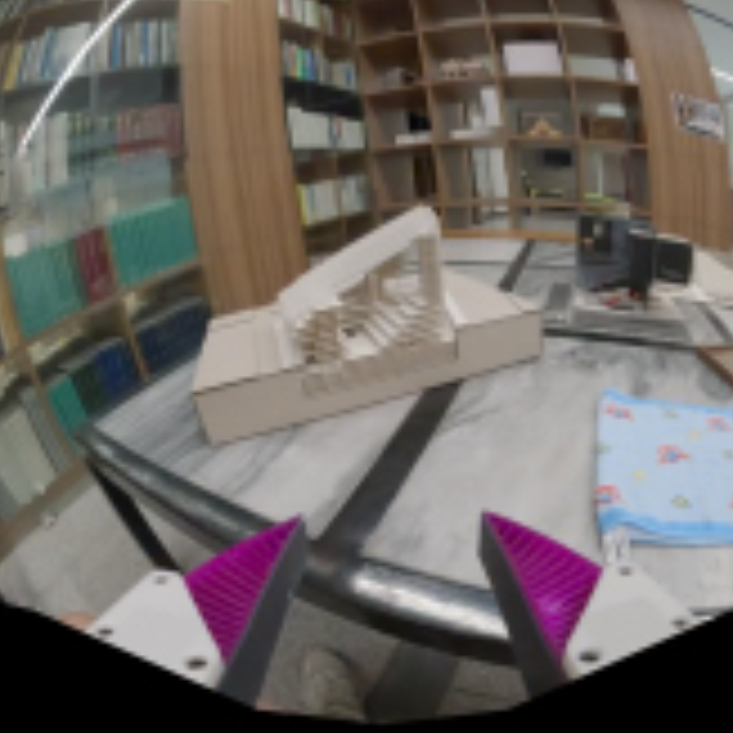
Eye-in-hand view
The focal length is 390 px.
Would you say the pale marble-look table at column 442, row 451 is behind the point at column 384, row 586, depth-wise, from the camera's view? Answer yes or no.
yes

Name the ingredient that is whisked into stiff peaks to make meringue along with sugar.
Egg whites

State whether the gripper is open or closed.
The gripper is open.

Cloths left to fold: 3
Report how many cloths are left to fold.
3 cloths

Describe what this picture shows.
An open gripper with purple and dark fingers faces a marble-look table holding a pale architectural model and a light blue patterned cloth, with shelves of books behind.

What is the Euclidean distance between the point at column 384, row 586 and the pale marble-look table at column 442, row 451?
0.193 meters

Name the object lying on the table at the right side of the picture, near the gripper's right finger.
It is a light blue patterned cloth that looks like a towel.

